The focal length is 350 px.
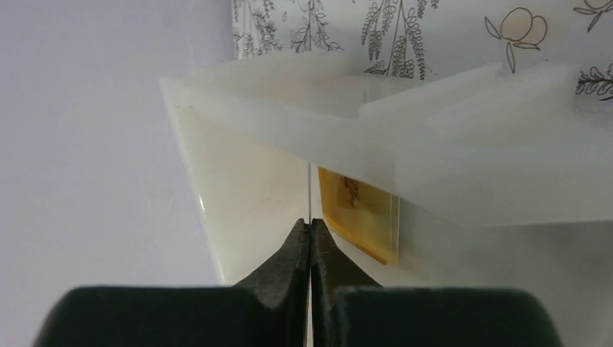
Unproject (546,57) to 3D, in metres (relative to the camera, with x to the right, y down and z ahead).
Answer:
(0.071, -0.034, 0.101)

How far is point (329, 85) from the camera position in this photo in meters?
0.148

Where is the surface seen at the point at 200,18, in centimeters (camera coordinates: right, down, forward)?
(-7.2, -10.5, 23.9)

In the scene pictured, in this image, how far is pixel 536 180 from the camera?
4.7 centimetres

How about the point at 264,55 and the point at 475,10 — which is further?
the point at 264,55

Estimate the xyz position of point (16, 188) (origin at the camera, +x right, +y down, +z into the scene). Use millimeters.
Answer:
(-187, 10, 225)

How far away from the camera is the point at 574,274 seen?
11.3 centimetres

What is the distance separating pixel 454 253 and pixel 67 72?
235 millimetres

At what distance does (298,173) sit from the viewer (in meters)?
0.199

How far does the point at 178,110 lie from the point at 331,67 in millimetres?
69

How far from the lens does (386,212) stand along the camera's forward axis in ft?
0.558

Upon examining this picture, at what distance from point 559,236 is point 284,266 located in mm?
93

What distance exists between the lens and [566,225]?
110mm

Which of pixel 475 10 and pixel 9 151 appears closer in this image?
pixel 475 10

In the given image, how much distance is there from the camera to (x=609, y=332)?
11.0cm

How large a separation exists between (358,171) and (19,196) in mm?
258

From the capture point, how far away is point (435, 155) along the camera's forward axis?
0.052 metres

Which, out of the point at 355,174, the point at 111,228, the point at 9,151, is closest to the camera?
the point at 355,174

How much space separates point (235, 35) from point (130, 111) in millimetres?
90

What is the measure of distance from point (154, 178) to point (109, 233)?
59mm

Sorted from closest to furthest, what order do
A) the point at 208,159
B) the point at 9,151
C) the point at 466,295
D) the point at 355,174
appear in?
the point at 466,295 → the point at 355,174 → the point at 208,159 → the point at 9,151

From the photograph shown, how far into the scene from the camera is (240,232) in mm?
185

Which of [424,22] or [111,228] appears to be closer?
[424,22]
